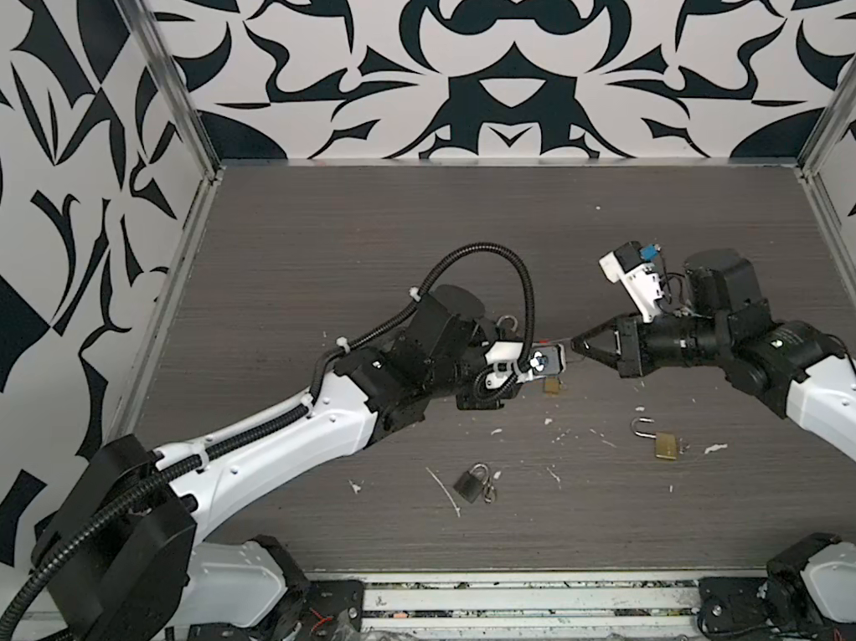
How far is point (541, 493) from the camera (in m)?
0.856
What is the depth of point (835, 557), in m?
0.639
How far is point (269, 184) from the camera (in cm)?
124.8
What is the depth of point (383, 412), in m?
0.577
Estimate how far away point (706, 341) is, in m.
0.662
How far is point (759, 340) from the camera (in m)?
0.601
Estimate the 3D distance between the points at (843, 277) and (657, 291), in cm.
58.6
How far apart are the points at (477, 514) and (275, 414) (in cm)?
41.9
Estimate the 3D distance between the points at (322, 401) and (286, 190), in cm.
80.3
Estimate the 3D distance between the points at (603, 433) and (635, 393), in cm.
8.5
